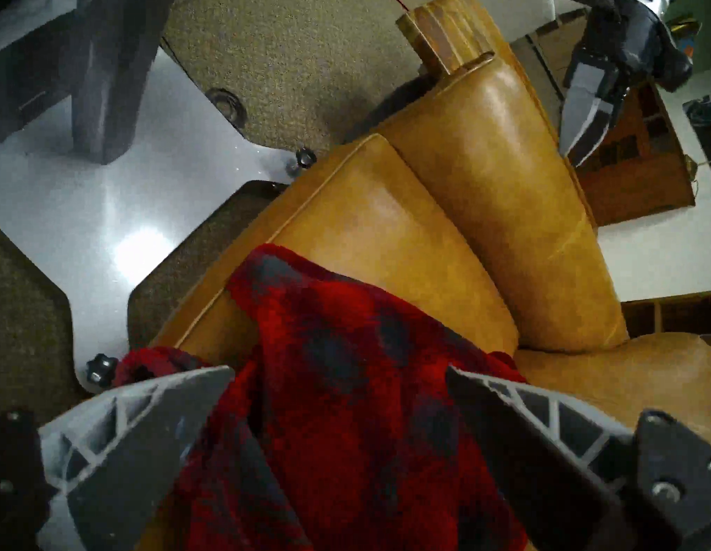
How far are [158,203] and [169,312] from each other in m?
0.241

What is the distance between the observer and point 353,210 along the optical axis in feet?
1.561

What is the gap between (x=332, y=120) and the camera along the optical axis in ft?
3.717

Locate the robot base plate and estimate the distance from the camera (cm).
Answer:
(126,241), 62.9 cm

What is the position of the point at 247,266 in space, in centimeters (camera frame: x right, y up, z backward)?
(-10.5, 1.0, -32.8)

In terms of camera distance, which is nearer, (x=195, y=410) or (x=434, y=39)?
(x=195, y=410)

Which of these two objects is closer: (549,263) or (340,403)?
(340,403)

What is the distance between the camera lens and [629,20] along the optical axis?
0.238 metres

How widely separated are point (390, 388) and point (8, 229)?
72.4 centimetres

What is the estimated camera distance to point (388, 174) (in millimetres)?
536

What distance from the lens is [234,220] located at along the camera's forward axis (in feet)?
2.815

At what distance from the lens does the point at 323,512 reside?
17.3cm

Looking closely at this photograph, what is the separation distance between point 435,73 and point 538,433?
2.991 feet

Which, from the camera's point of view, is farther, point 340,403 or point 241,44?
point 241,44

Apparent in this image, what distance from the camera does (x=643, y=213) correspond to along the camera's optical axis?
209.0 cm

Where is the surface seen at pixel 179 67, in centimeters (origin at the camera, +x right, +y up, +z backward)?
(-42.7, 51.3, -75.1)

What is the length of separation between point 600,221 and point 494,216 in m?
2.343

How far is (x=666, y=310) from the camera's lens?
1.389 metres
